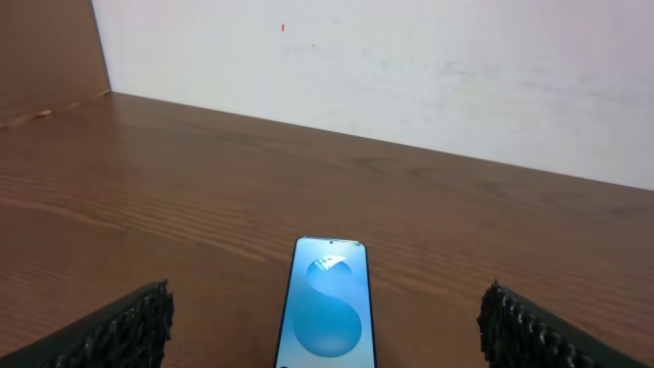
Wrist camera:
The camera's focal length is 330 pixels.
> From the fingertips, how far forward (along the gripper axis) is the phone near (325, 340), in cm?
10.5 cm
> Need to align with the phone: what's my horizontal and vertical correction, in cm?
left by 0.2 cm, then down by 14.8 cm
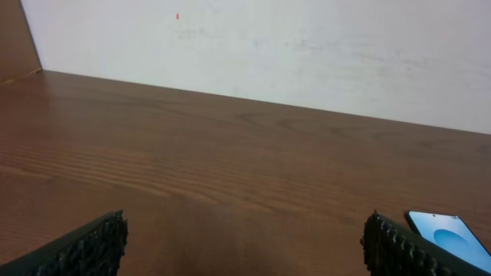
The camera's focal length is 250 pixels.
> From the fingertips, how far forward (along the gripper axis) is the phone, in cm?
16.4 cm
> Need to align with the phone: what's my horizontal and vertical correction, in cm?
right by 25.4 cm, then down by 17.4 cm
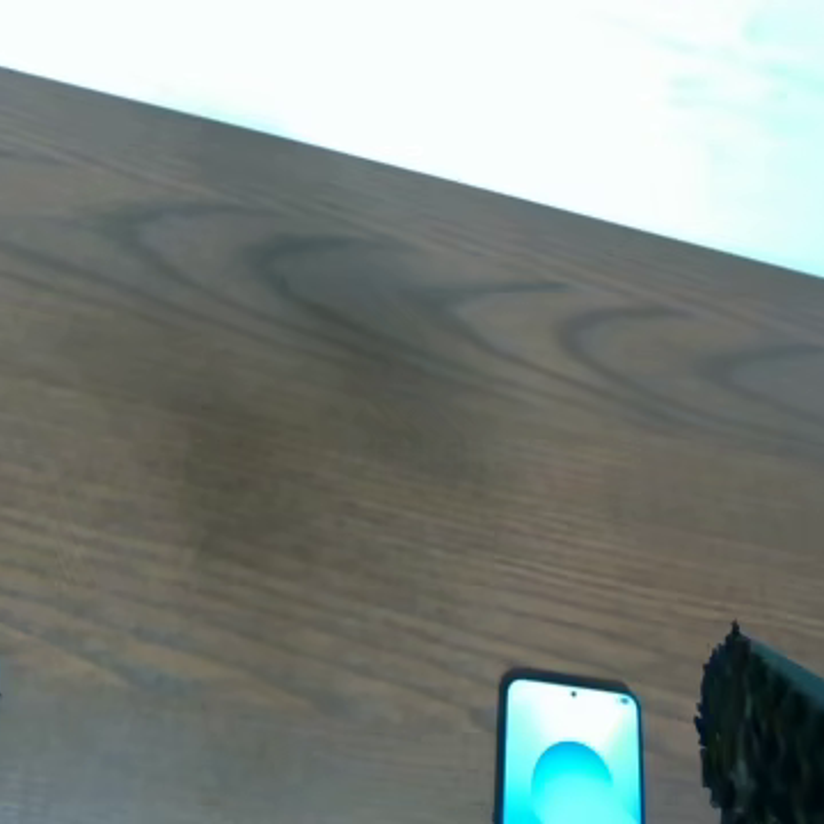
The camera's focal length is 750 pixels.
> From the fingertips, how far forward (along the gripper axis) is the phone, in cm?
19.0 cm
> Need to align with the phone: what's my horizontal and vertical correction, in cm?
right by 10.8 cm, then down by 24.3 cm
